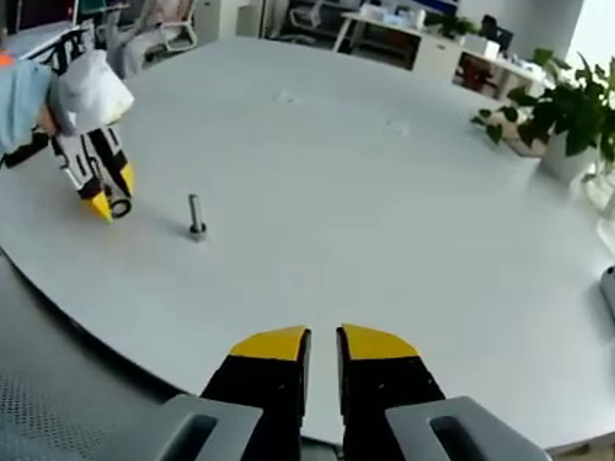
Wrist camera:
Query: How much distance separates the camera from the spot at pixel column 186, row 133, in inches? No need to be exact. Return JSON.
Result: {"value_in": 19}
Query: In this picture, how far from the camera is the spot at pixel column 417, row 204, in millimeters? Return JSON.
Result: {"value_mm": 436}
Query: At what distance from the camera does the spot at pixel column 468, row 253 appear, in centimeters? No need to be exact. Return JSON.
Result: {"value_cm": 37}
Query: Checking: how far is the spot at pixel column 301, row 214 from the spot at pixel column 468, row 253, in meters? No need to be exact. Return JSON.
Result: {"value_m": 0.23}
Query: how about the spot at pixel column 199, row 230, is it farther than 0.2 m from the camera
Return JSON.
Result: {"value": true}
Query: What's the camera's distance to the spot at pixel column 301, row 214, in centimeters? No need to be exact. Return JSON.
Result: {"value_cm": 39}
